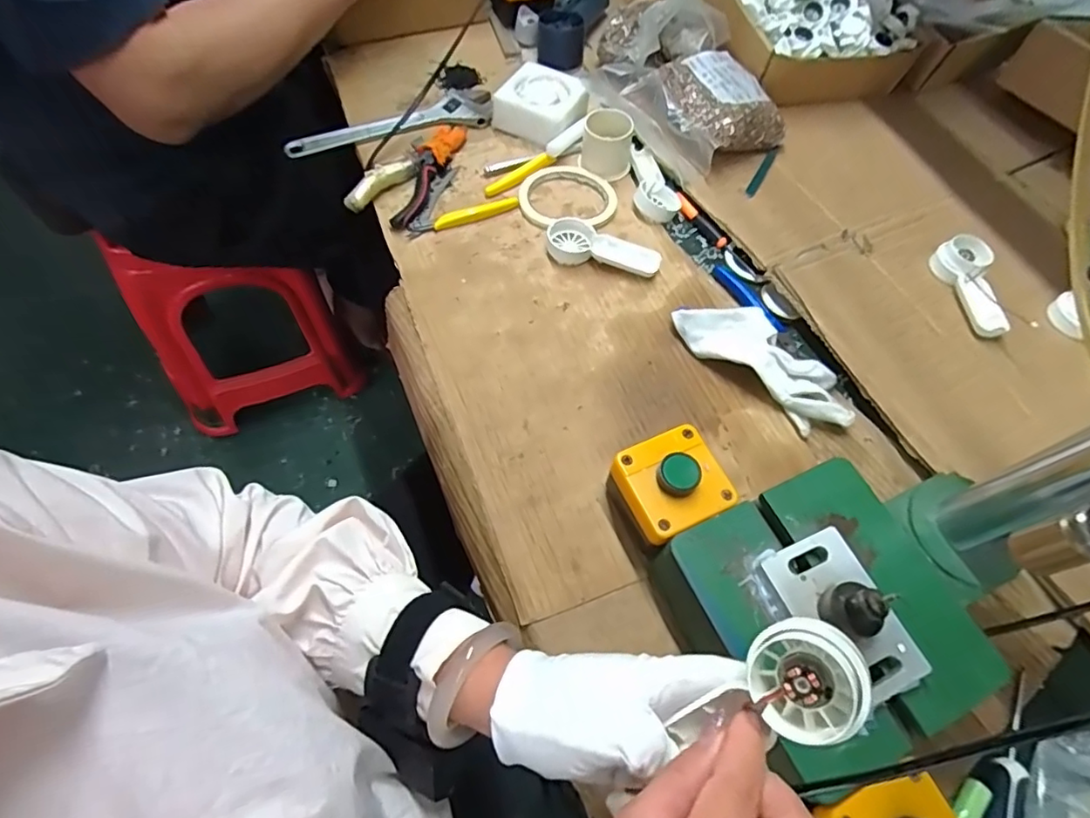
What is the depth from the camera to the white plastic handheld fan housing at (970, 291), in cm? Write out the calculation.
Edge pixels: (945, 241), (1008, 331)
Actual size parallel to the image plane ≈ 10.6 cm
Size in the image = √((1008 - 945)² + (331 - 241)²) = 110 px
Focal length ≈ 570 px
Depth = focal length × actual size / size in the image = 570 × 10.6 / 110 = 54.9 cm
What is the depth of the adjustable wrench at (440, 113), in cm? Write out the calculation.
Edge pixels: (287, 143), (491, 109)
Actual size parallel to the image plane ≈ 22.7 cm
Size in the image = √((491 - 287)² + (143 - 109)²) = 207 px
Depth = focal length × actual size / size in the image = 570 × 22.7 / 207 = 62.5 cm
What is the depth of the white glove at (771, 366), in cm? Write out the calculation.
Edge pixels: (689, 309), (848, 427)
Actual size parallel to the image plane ≈ 17.3 cm
Size in the image = √((848 - 689)² + (427 - 309)²) = 198 px
Depth = focal length × actual size / size in the image = 570 × 17.3 / 198 = 49.8 cm
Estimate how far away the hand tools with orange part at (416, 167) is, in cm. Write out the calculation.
Edge pixels: (466, 129), (391, 222)
Actual size parallel to the image plane ≈ 12.5 cm
Size in the image = √((466 - 391)² + (222 - 129)²) = 119 px
Depth = focal length × actual size / size in the image = 570 × 12.5 / 119 = 59.9 cm
